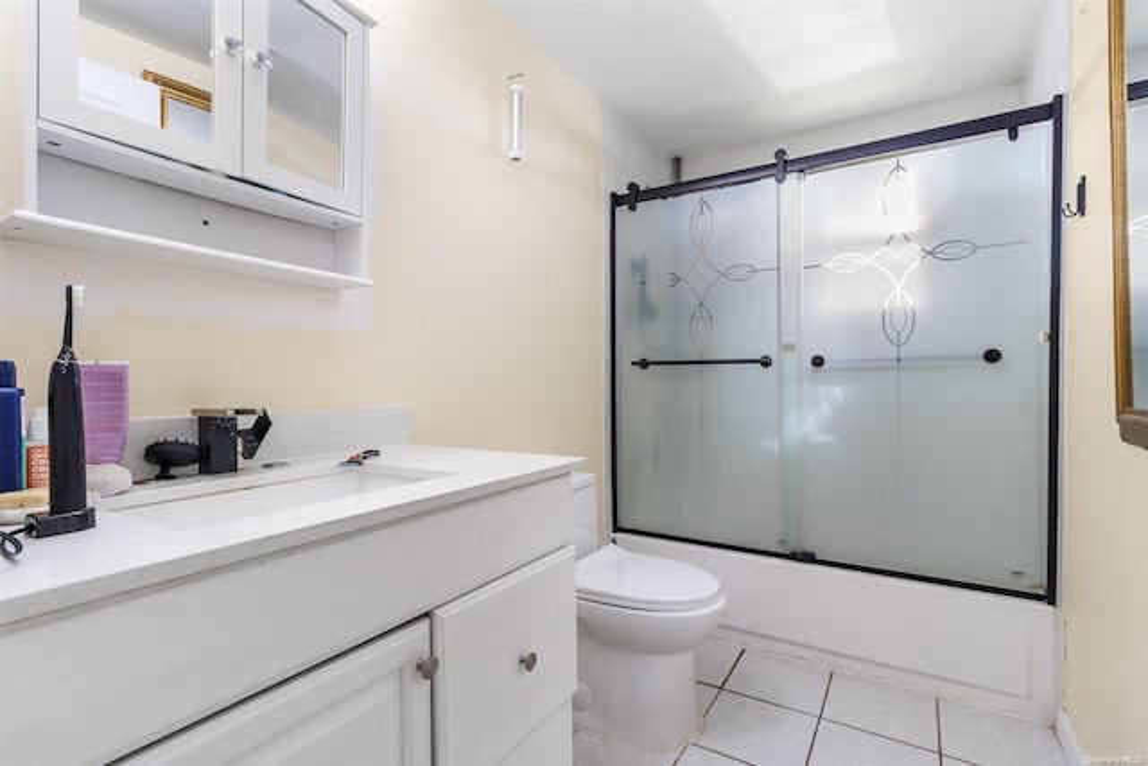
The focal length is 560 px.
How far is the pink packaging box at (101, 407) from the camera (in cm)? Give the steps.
Edges: (104, 361), (104, 463)
Physical size ≈ 16.8 cm
Size in the image = 463 − 361 = 102 px
Depth = focal length × physical size ÷ size in the image = 560 × 16.8 ÷ 102 = 92.2 cm
